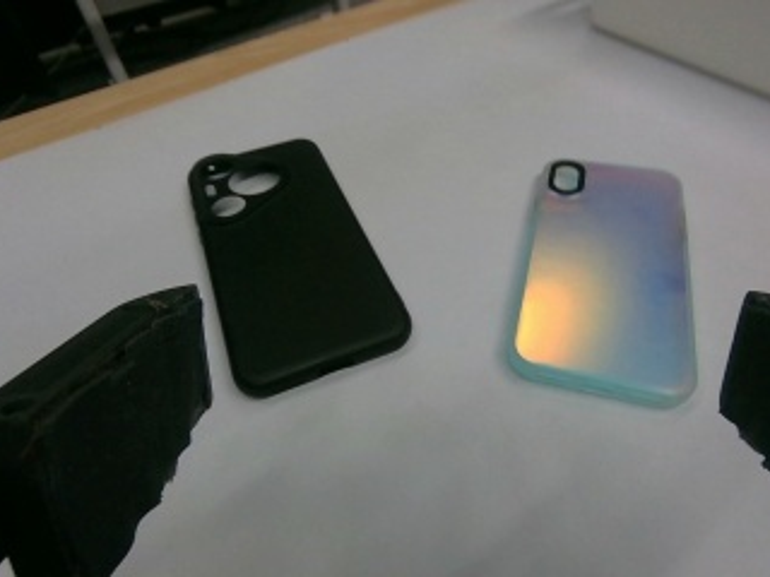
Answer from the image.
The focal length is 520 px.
Let's figure out how wide the iridescent case is. [centimeters] No need to be exact.
8
